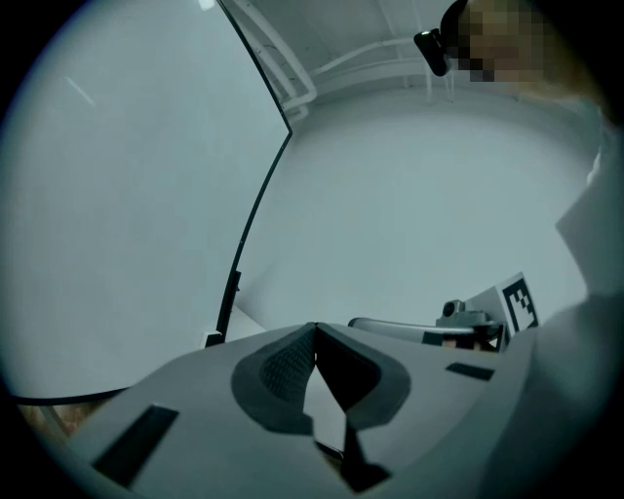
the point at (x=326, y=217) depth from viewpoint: 1.046 meters
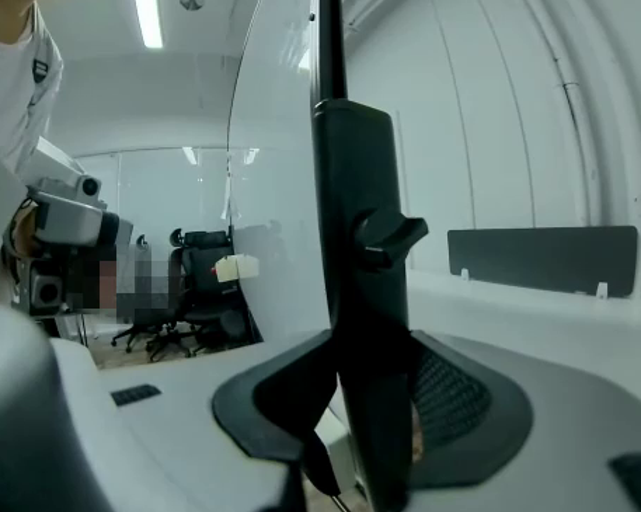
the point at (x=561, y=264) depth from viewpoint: 0.499 meters
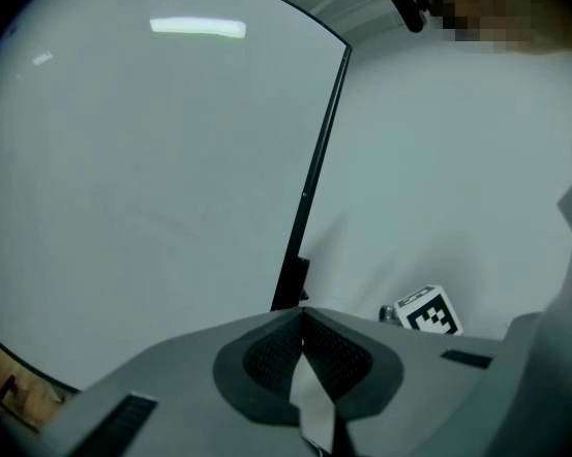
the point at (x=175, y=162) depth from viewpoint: 0.429 meters
